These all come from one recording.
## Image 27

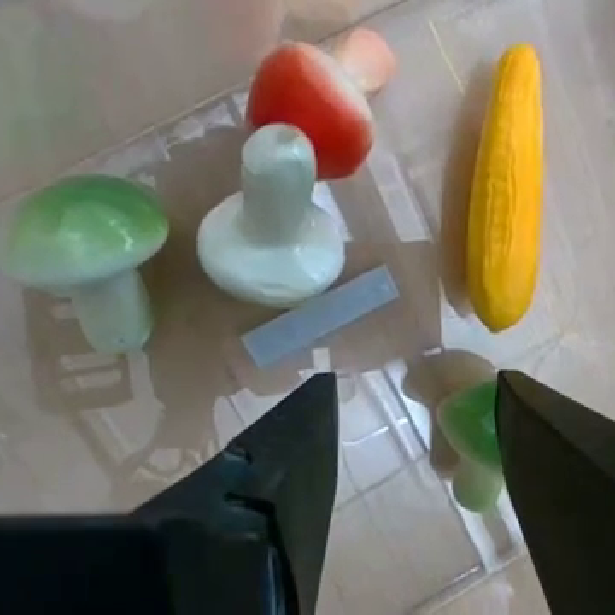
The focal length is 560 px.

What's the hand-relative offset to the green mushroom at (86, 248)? Along the gripper's own axes, the green mushroom at (86, 248) is offset from the fingertips by 0.058 m left, 0.031 m up and 0.003 m back.
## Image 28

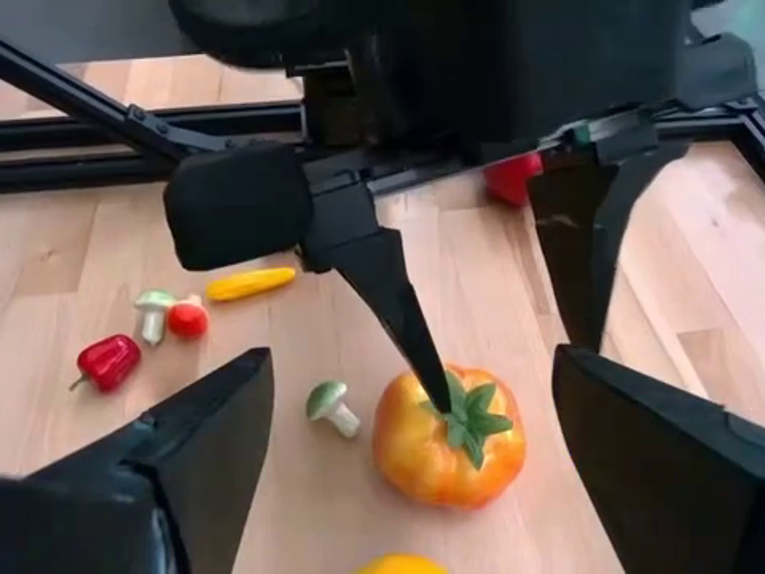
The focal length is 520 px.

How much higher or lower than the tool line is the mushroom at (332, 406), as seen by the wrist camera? The up/down offset of the mushroom at (332, 406) from the tool axis, in the end effector's frame, is 0.118 m down.
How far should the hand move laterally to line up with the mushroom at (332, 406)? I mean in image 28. In the left-right direction, the mushroom at (332, 406) is displaced from the claw by 0.026 m left.
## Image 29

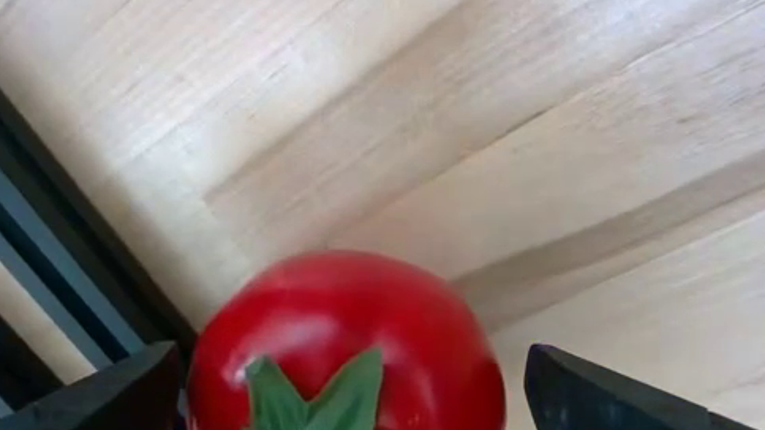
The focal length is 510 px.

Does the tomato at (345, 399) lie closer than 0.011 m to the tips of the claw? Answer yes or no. no
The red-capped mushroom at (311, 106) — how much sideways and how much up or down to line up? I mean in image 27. Along its own axes, the gripper should go toward the red-capped mushroom at (311, 106) by 0.019 m left and 0.054 m up.
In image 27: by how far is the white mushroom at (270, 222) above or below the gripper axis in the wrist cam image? Viewed through the wrist-mounted camera, the white mushroom at (270, 222) is displaced vertically from the gripper's boresight by 0.034 m up.
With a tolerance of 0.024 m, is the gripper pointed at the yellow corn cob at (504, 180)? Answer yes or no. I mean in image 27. no
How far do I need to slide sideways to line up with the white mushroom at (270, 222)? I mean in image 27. The side-to-side move that centers the gripper on the white mushroom at (270, 222) is 0.027 m left.
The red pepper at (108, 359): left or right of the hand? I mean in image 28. To bring the tool in line with the red pepper at (108, 359), nudge it left.
